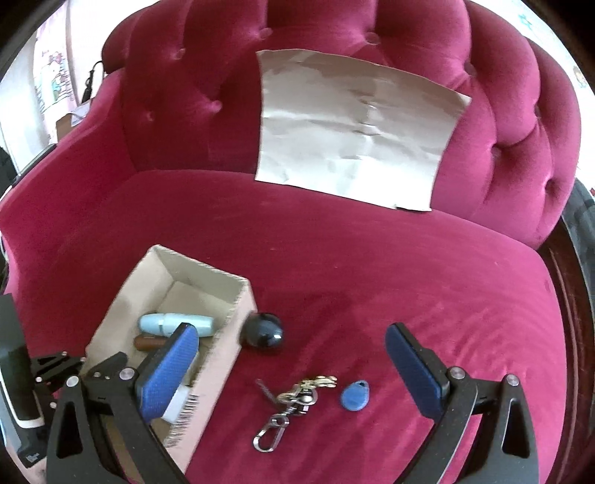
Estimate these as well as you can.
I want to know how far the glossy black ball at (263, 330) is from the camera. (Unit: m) 0.194 meters
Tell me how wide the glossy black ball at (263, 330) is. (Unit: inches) 1.5 inches
